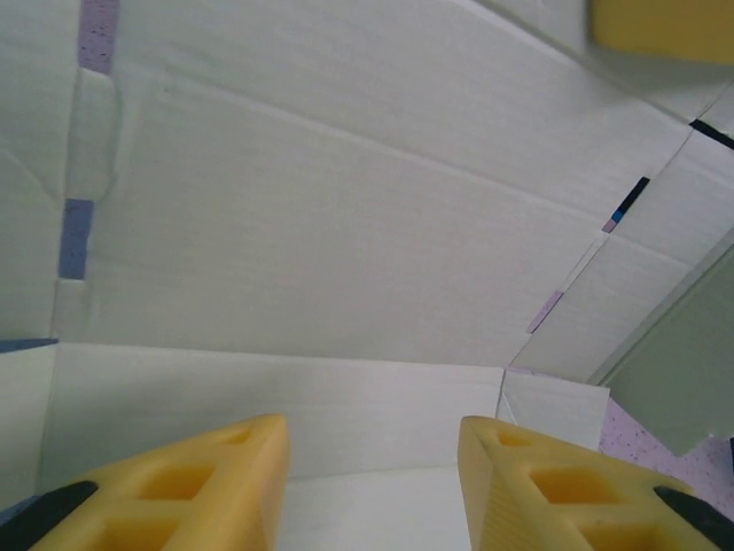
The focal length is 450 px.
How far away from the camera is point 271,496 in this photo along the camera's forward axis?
3.23 inches

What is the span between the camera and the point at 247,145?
93 mm

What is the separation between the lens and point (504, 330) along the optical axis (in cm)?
16.0

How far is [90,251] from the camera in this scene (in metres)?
0.096

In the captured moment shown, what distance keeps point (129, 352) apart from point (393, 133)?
0.283 ft

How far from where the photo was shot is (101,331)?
0.357ft

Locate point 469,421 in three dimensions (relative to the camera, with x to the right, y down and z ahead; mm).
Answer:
(20, 28, 86)

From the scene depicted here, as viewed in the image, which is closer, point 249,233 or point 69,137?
point 69,137

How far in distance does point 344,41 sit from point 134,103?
0.041m

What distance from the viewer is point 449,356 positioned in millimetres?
160

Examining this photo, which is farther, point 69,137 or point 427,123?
point 427,123

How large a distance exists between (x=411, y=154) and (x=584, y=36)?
0.047 m

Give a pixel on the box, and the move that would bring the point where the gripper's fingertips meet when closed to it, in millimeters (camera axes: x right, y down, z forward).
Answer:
(344,206), offset (-7, -51, 16)

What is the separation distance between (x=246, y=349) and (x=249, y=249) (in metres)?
0.034

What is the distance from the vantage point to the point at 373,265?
123 millimetres

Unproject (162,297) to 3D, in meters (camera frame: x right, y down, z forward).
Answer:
(-0.050, 0.006, 0.108)

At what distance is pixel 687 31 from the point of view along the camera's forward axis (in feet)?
0.297

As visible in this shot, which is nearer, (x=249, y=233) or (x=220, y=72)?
(x=220, y=72)
